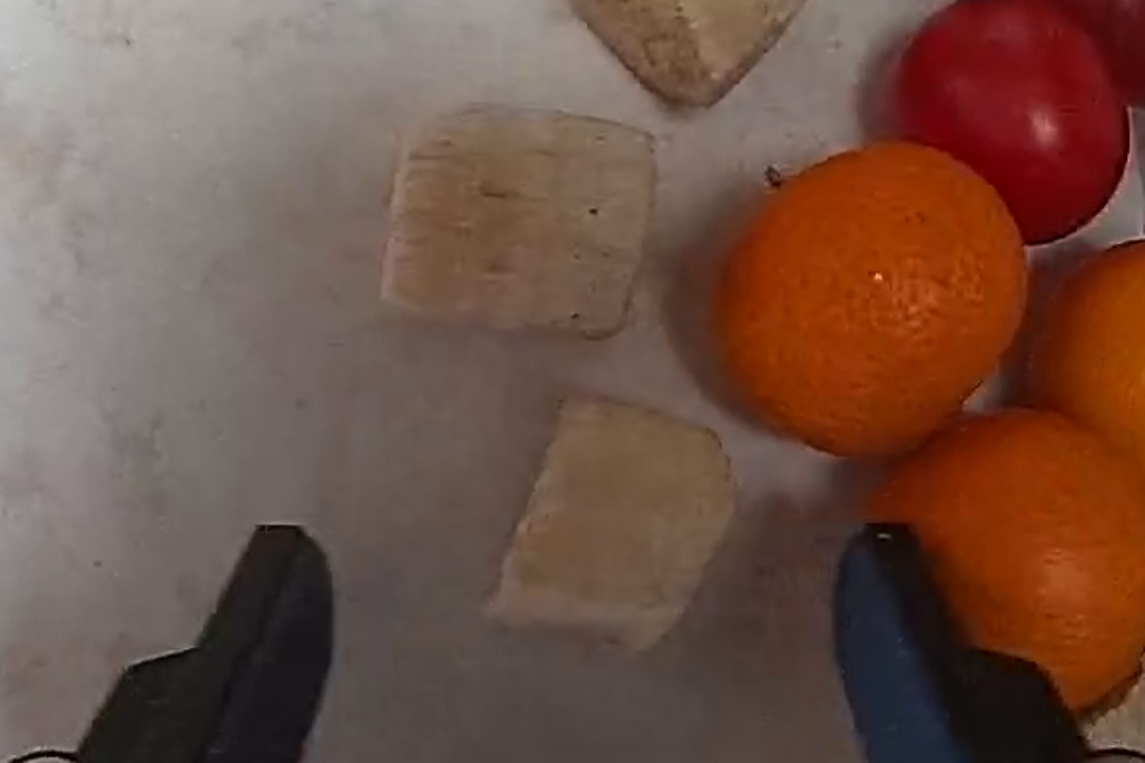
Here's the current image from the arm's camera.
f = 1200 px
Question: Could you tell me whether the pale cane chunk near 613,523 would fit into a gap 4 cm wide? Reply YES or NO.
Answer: YES

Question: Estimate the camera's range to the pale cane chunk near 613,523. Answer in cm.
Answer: 11.5

